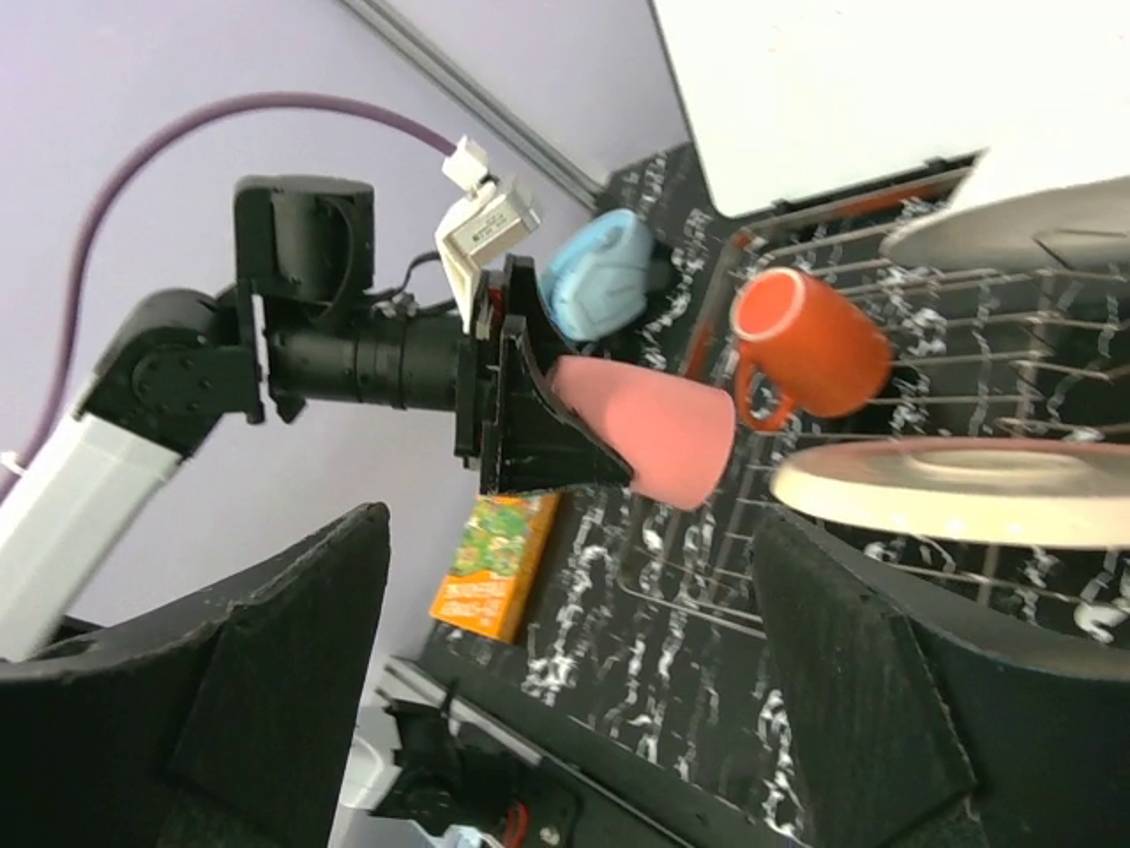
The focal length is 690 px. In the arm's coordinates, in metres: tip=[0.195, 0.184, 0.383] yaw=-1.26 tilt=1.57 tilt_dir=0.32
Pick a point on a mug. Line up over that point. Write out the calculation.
Mug: pixel (802, 334)
Going straight down, the gripper lands at: (1108, 790)
Offset right in the image ≈ -0.031 m
Offset up in the image ≈ 0.264 m
Image right, in the arm's axes = (cos(yaw), sin(yaw)) = (cos(-1.26), sin(-1.26)) = (0.306, -0.952)
Image up, in the arm's axes = (-sin(yaw), cos(yaw)) = (0.952, 0.306)
Move = offset right × image right + offset up × image up = -0.031 × (0.306, -0.952) + 0.264 × (0.952, 0.306) = (0.242, 0.110) m
Goal = tip + move = (0.195, 0.184) + (0.242, 0.110) = (0.437, 0.294) m
Distance to move = √(0.242² + 0.110²) = 0.266 m
Lined up to begin with (within 0.02 m)? 0.266 ≥ 0.02, so no
